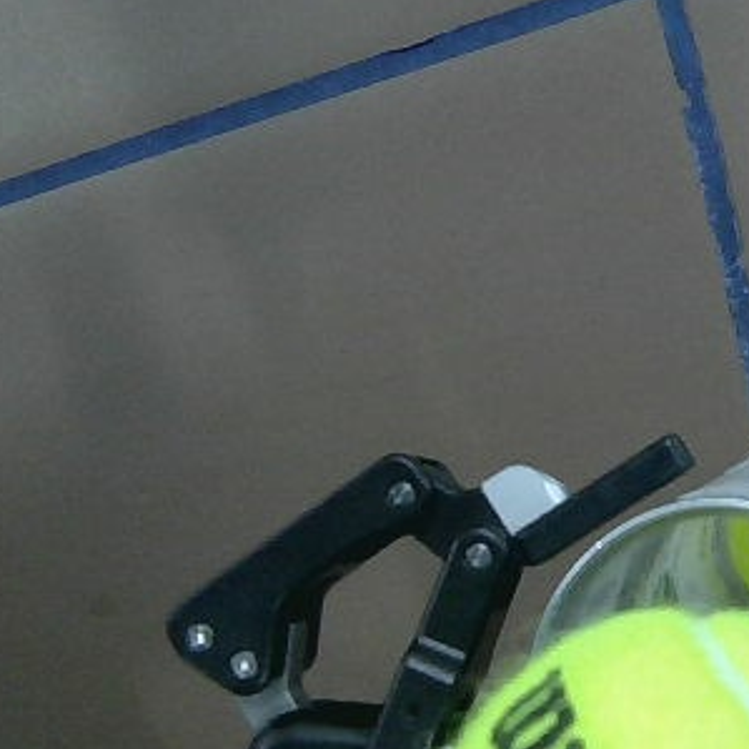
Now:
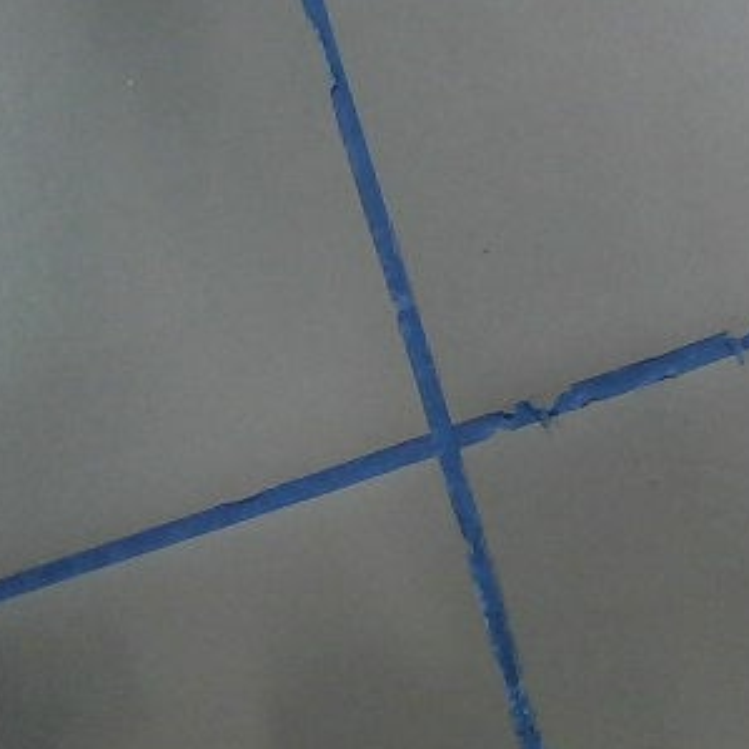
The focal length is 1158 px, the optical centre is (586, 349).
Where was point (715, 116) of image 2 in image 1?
out of view
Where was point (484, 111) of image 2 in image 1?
out of view
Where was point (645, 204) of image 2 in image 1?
out of view
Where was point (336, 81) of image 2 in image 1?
out of view
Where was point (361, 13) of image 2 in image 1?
out of view
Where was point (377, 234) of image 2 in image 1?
out of view
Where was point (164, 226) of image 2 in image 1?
out of view
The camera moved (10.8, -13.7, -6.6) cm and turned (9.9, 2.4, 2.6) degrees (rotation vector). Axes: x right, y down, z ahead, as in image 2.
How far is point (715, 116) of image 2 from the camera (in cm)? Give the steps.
In image 1: out of view, so can't triangulate
Depth ≈ 45.8 cm
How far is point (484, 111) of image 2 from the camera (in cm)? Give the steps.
In image 1: out of view, so can't triangulate
Depth ≈ 48.2 cm
